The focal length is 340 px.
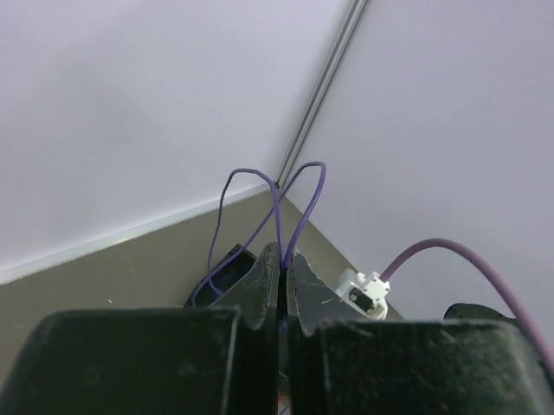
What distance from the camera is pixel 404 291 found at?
862 mm

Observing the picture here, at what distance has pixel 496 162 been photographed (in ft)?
2.087

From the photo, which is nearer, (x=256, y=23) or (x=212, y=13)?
(x=212, y=13)

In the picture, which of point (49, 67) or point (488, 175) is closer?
point (49, 67)

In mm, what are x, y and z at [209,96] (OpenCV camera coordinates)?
(-141, -217, 655)

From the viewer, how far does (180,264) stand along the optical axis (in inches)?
28.92

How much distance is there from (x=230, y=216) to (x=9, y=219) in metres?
0.460

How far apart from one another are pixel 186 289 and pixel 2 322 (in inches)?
11.90

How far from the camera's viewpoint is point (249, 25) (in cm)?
60.5

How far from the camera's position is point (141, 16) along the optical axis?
1.562ft

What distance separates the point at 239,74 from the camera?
2.196 feet

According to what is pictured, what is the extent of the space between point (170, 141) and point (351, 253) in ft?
1.829

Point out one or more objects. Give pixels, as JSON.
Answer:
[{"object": "purple cable", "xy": [279, 203]}]

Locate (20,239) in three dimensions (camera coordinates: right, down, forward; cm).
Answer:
(-46.3, 5.7, 59.2)

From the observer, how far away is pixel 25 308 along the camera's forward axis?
575 millimetres

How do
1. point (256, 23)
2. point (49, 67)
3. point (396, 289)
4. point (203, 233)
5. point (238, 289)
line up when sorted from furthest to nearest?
1. point (396, 289)
2. point (203, 233)
3. point (256, 23)
4. point (49, 67)
5. point (238, 289)

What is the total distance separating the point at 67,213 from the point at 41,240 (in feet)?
0.237

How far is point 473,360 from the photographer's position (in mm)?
31
